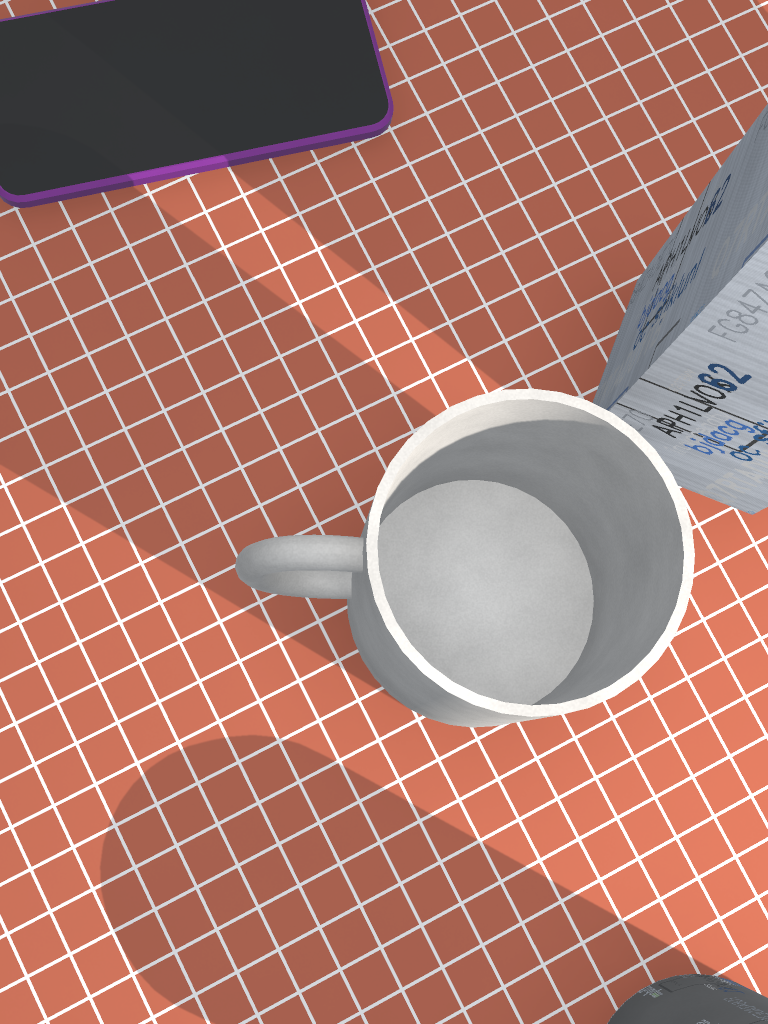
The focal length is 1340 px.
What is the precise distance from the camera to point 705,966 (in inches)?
17.92

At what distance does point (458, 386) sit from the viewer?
486 millimetres

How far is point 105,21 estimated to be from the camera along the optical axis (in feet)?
1.62

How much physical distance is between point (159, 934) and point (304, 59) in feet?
1.03

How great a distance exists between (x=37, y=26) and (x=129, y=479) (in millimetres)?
171

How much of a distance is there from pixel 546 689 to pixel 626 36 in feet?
0.83

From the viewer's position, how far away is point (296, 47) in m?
0.50

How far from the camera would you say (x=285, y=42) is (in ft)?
1.63

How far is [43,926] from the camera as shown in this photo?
442 millimetres

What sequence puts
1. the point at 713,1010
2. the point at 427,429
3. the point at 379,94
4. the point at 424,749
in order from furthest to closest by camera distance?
the point at 379,94
the point at 424,749
the point at 713,1010
the point at 427,429

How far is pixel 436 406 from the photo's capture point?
48.4 cm

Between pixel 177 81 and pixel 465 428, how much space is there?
193 mm

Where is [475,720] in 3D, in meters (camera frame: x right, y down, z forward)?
(0.028, 0.064, 0.410)

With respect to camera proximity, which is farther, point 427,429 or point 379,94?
point 379,94

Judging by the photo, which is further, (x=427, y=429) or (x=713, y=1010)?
(x=713, y=1010)

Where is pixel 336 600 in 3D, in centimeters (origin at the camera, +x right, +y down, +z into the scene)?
(-1.7, 3.1, 46.9)

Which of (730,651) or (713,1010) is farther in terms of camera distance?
(730,651)

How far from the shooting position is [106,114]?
0.49m

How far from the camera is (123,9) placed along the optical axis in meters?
0.49

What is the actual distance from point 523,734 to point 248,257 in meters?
0.20

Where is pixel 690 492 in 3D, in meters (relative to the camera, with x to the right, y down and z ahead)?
(0.111, -0.007, 0.485)

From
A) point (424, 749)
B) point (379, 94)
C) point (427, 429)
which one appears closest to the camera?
point (427, 429)

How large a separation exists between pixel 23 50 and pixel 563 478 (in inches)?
9.90
